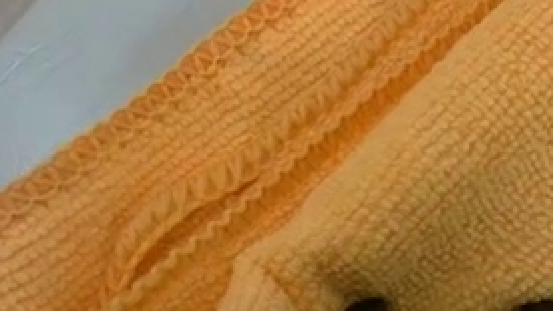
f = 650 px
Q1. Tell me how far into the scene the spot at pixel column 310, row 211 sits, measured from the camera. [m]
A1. 0.10 m

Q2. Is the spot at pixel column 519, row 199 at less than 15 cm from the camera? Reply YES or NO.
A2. YES

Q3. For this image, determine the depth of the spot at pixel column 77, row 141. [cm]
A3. 11 cm

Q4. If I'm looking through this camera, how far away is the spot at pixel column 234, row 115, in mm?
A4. 111 mm

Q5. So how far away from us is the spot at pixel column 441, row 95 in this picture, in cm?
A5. 10 cm

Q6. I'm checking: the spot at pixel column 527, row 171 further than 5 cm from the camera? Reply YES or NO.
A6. YES

